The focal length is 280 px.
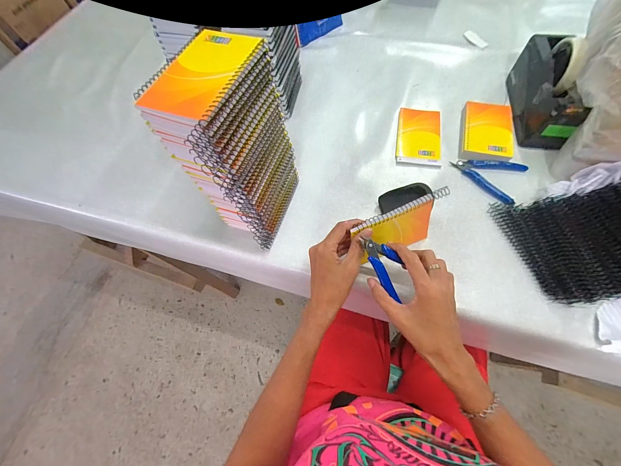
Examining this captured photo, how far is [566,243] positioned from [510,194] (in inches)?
4.27

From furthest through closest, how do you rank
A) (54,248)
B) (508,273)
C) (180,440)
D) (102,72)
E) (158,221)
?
(54,248)
(180,440)
(102,72)
(158,221)
(508,273)

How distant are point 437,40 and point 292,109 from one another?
0.396 m

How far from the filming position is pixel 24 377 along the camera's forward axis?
41.72 inches

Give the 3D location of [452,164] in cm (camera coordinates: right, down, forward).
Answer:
(25.7, -12.4, 49.9)

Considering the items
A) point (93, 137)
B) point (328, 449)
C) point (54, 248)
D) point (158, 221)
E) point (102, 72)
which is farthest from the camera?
point (54, 248)

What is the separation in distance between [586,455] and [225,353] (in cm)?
126.4

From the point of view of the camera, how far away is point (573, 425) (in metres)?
0.919

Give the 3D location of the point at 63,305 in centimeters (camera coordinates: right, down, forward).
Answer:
(-106.8, 31.2, 119.6)

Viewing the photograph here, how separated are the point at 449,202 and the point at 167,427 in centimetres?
118.7

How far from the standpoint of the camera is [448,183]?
0.485 meters

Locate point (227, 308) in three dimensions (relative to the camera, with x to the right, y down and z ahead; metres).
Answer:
(-0.359, 0.324, 1.190)

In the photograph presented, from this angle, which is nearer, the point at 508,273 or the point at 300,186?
the point at 508,273

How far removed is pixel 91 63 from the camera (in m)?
0.695

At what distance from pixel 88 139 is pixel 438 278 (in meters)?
0.719

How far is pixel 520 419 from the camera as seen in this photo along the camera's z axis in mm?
954

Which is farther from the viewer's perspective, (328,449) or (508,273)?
(508,273)

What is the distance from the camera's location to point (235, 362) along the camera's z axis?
1.102 meters

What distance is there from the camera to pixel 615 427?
89.6 centimetres

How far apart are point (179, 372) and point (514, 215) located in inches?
47.35

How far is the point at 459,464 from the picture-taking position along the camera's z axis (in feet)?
0.779

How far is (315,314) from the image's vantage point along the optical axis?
36.1 cm

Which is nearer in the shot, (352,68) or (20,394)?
(352,68)
